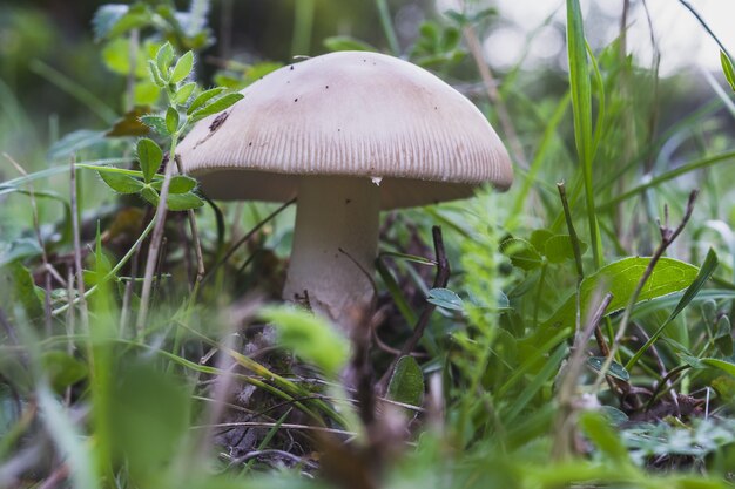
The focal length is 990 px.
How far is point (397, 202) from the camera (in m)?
0.367
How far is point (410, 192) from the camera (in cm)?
35.9
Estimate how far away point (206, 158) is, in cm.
26.2
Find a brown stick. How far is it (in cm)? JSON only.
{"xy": [645, 277], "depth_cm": 20.6}
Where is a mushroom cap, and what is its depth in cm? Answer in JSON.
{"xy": [349, 134], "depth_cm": 25.3}
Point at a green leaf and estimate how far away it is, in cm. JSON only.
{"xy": [626, 285], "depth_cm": 24.0}
